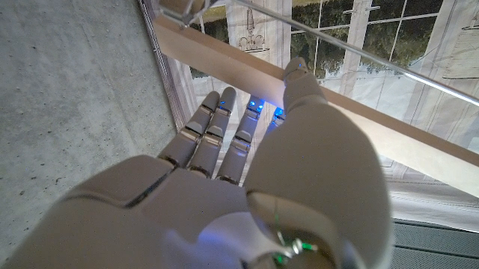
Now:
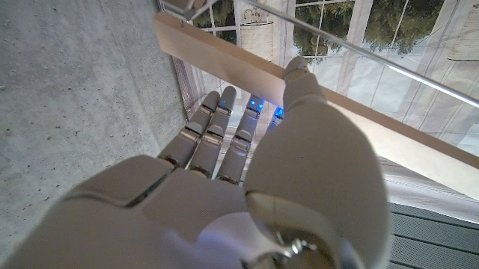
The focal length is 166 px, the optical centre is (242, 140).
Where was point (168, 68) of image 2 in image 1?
[160, 96]
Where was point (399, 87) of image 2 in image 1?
[398, 105]
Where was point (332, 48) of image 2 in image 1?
[330, 71]
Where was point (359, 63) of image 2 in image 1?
[358, 85]
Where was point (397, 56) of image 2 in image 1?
[394, 77]
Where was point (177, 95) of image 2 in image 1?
[170, 122]
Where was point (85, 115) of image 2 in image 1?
[68, 159]
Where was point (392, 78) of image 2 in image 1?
[391, 98]
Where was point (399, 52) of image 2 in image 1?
[395, 73]
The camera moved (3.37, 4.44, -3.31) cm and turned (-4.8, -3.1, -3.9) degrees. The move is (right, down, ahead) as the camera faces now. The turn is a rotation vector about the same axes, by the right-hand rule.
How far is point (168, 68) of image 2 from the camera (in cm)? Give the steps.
In image 1: (160, 96)
Lens distortion: small, but non-square pixels can throw off triangulation
Estimated depth ≈ 74.9 cm
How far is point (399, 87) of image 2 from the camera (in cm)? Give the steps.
In image 1: (398, 105)
Lens distortion: small
Without the rotation = (398, 105) rotated by (4.8, 3.1, 3.9) degrees = (422, 100)
Shift in x = 422 - 399 = 23 px
Pixels from centre = 422 - 242 = 180 px
Depth = (focal length * move right - pixels from centre * move ahead) / shift = (166 * 3.37 - 180 * (-3.31)) / 23 = (559.42 - (-595.8)) / 23 = 1155.22 / 23 = 50.2 cm
